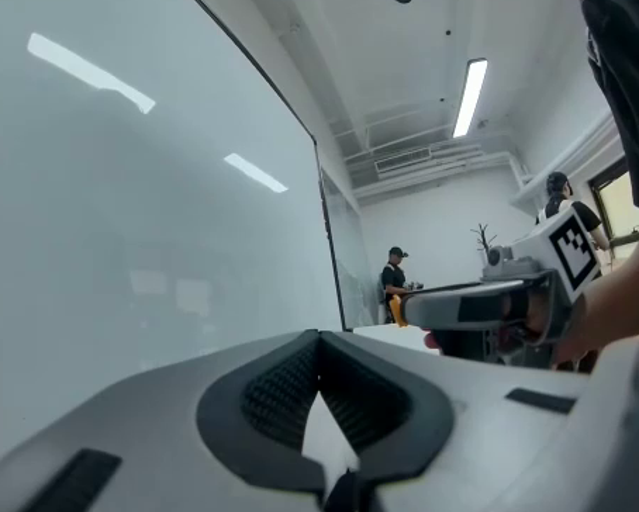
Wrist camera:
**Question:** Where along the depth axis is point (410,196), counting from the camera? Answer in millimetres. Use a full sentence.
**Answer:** The estimated depth of point (410,196) from the camera is 3594 mm.

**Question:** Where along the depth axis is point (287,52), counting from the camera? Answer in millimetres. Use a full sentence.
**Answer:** The estimated depth of point (287,52) from the camera is 1591 mm.

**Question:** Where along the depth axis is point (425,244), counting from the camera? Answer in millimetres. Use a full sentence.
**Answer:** The estimated depth of point (425,244) from the camera is 3373 mm.

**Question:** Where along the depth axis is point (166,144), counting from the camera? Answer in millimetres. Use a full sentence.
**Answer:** The estimated depth of point (166,144) from the camera is 161 mm.

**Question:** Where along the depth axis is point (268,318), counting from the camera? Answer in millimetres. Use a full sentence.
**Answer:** The estimated depth of point (268,318) from the camera is 277 mm.

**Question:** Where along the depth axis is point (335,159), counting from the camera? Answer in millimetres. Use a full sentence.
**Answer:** The estimated depth of point (335,159) from the camera is 2726 mm.

